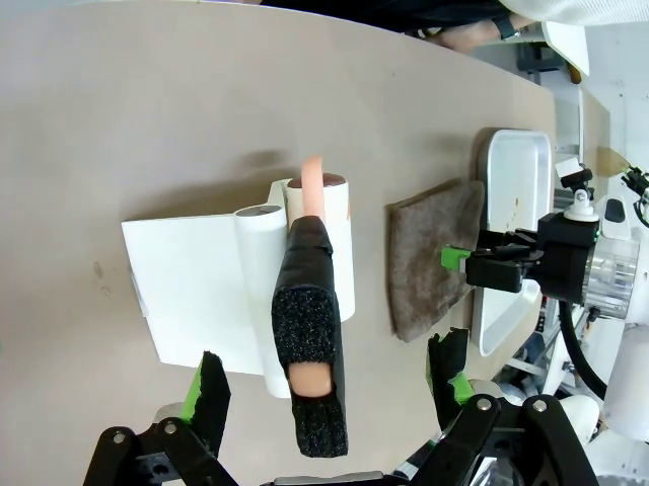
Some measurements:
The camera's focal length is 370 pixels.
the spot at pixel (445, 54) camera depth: 38 centimeters
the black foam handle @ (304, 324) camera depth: 12 centimeters
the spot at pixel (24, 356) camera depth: 17 centimeters
